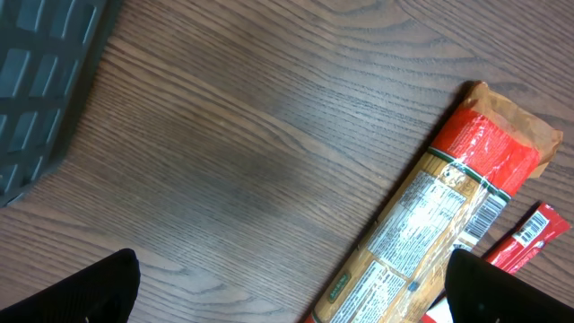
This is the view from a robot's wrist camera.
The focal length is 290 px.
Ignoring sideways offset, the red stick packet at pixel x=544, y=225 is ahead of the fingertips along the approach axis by 0.15 m.
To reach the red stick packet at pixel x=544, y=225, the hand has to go right.
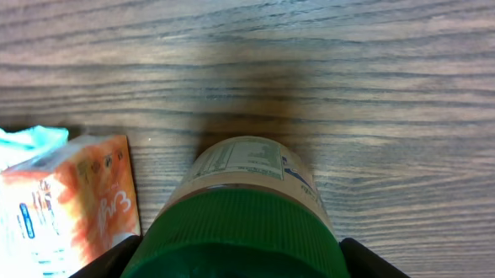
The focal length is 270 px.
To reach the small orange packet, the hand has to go left.
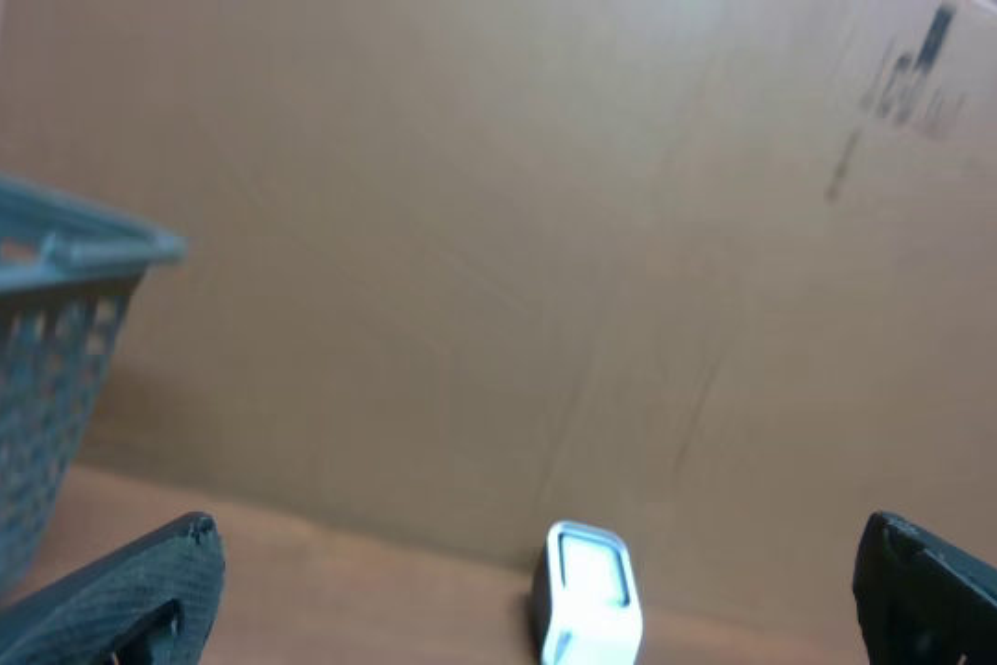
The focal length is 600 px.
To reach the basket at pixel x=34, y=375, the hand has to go left.
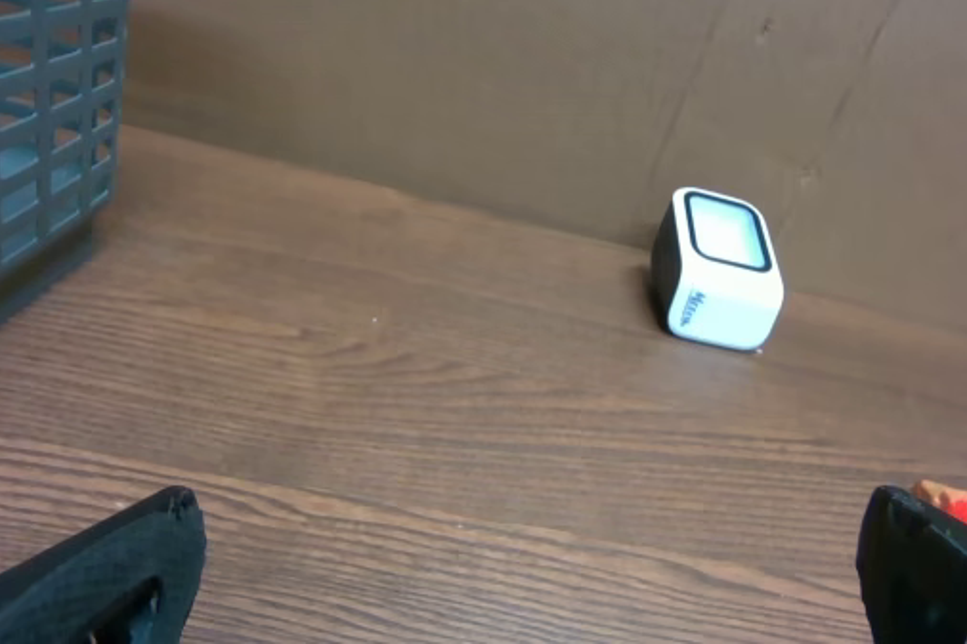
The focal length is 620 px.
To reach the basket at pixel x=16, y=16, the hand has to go left.
